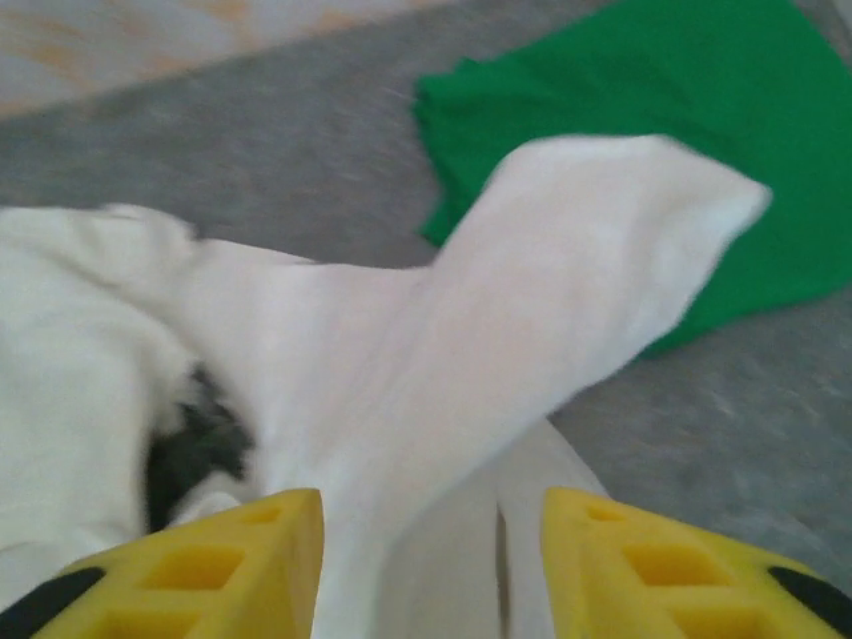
1. how much do i slide the jaws over and up or down so they're lined up on the green t-shirt near (x=639, y=92)
Give it in cm.
Jog 12.5 centimeters right and 5.7 centimeters up.
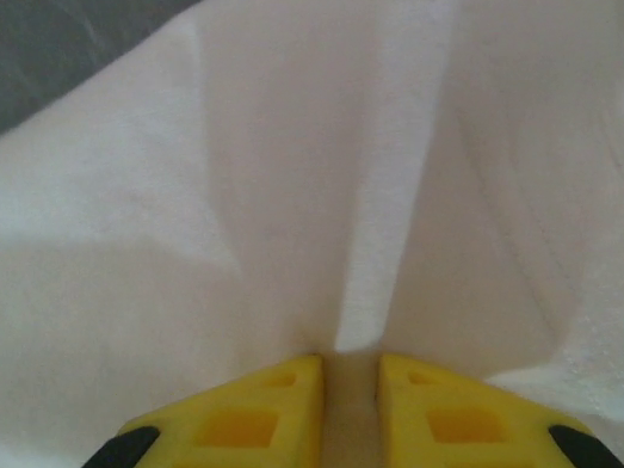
2. how much do i slide the jaws over and up or down so they're lined up on the cream cloth near (x=322, y=156)
Give it in cm.
Jog 0.6 centimeters left and 4.2 centimeters up.
